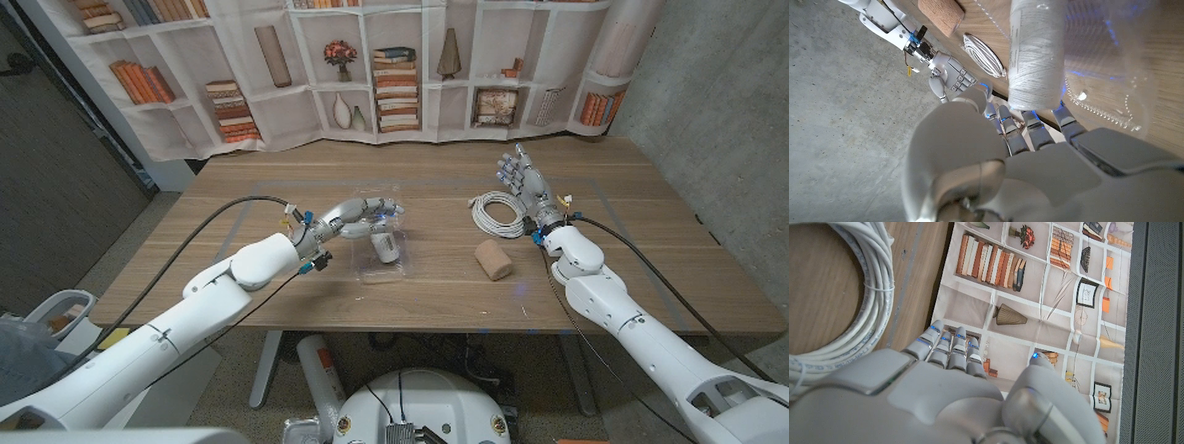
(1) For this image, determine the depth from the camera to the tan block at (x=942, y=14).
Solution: Roughly 28.5 cm
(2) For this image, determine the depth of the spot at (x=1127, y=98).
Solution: Roughly 18.8 cm
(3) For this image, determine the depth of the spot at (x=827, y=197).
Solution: Roughly 86.4 cm
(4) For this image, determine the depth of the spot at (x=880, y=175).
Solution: Roughly 99.3 cm
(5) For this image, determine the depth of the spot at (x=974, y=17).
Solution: Roughly 29.2 cm
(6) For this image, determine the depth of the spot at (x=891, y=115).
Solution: Roughly 86.7 cm
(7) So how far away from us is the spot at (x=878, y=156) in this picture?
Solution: Roughly 92.4 cm
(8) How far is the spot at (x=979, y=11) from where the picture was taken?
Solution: Roughly 25.9 cm
